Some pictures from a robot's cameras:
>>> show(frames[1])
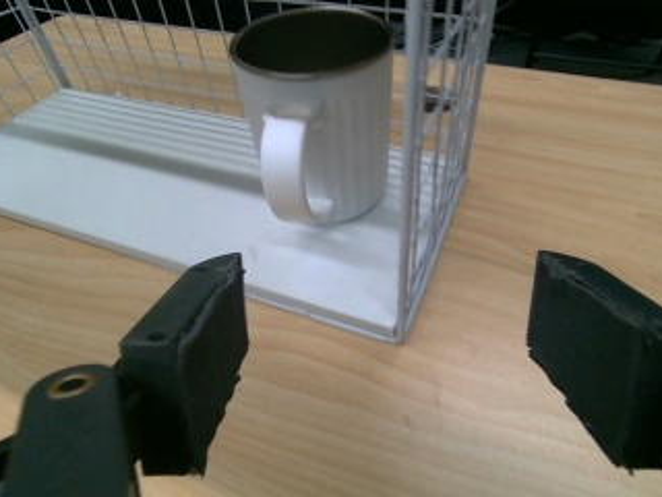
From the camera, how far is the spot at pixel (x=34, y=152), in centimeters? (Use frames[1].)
about 37.2cm
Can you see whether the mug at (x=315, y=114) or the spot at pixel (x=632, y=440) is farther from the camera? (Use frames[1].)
the mug at (x=315, y=114)
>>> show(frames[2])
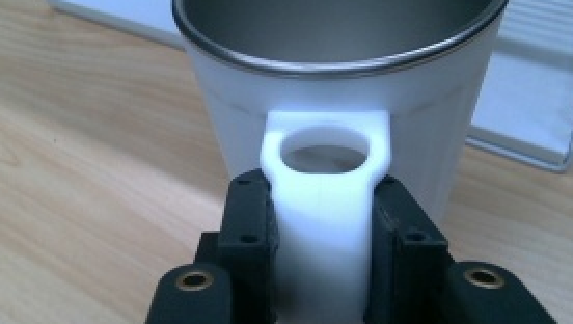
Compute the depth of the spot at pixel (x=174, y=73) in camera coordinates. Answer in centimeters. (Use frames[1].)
about 47.8cm
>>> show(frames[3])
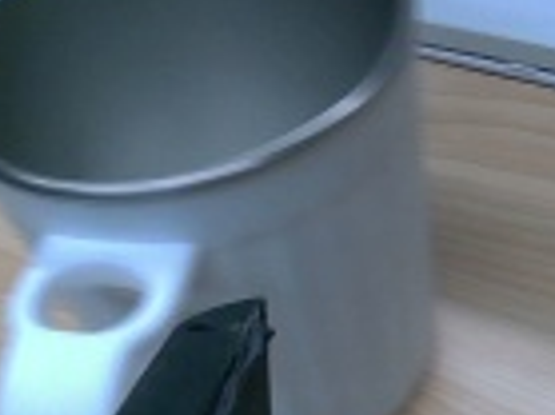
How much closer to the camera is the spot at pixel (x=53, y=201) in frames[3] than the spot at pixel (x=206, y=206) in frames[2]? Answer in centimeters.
10.0cm
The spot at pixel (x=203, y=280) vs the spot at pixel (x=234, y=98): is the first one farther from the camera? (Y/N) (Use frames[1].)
N
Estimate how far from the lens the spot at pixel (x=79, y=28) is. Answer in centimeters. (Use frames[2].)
about 35.3cm
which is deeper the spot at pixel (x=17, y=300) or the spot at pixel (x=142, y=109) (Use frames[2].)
the spot at pixel (x=142, y=109)
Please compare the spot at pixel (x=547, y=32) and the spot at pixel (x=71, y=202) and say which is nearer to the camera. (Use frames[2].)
the spot at pixel (x=71, y=202)
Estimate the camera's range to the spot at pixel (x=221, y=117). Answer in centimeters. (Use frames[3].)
about 19.5cm
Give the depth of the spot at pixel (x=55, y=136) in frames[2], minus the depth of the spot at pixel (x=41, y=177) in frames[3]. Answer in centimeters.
13.7cm
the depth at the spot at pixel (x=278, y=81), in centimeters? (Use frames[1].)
about 21.2cm
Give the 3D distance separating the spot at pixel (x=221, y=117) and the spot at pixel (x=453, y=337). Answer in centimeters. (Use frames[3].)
about 8.4cm
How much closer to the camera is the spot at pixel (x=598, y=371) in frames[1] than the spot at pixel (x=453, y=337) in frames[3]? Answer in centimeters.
15.0cm
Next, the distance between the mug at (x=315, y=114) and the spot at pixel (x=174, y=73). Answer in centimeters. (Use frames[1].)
about 32.9cm
